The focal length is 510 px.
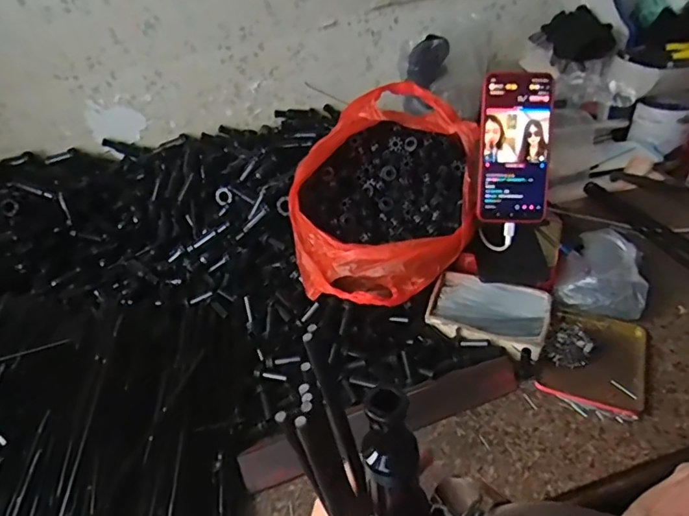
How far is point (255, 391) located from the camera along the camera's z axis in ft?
1.73

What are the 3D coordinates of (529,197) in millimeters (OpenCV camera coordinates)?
(210, -69, 573)

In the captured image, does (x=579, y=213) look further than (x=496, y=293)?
Yes

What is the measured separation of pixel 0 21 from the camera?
0.67 m

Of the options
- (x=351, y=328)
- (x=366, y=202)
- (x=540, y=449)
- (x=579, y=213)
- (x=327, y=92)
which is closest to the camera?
(x=540, y=449)

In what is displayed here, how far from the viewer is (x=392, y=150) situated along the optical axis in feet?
2.16

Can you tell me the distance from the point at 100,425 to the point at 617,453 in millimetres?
473

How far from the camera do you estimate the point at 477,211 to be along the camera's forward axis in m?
0.58

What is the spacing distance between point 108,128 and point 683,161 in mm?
937

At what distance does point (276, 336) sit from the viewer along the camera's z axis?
56.3cm

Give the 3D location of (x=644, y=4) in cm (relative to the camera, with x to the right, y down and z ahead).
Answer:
(52.4, -44.3, 88.5)

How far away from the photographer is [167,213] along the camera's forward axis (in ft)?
2.42

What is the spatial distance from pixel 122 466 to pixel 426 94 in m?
0.52

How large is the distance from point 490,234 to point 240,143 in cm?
42.5

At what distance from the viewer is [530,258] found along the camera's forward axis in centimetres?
64.9

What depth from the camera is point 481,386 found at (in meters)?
0.53

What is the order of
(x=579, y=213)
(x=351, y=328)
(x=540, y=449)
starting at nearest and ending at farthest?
(x=540, y=449) < (x=351, y=328) < (x=579, y=213)

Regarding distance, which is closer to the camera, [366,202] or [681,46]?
[366,202]

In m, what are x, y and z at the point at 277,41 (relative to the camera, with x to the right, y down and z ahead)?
(-0.104, -0.337, 0.786)

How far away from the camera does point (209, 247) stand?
649 millimetres

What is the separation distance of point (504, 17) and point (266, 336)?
0.69m

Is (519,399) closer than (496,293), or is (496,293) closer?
(519,399)

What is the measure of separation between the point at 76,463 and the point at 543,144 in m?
0.56
